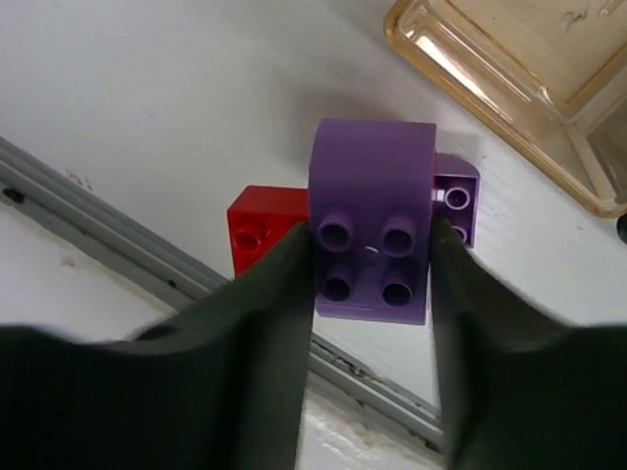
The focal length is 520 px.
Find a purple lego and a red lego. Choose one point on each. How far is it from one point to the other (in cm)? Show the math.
Purple lego: at (370, 169), depth ~ 12.7 cm
Red lego: at (263, 212), depth ~ 15.6 cm
Gap across the image ~ 3.6 cm
Depth gap = 15.6 - 12.7 = 2.9 cm
Distance = sqrt(gap across the image**2 + depth gap**2) = sqrt(3.6**2 + 2.9**2) = 4.6 cm
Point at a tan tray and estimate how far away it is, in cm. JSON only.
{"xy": [600, 11], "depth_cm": 17.5}
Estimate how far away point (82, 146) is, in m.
0.22
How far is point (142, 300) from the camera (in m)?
0.25
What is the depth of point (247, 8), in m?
0.19
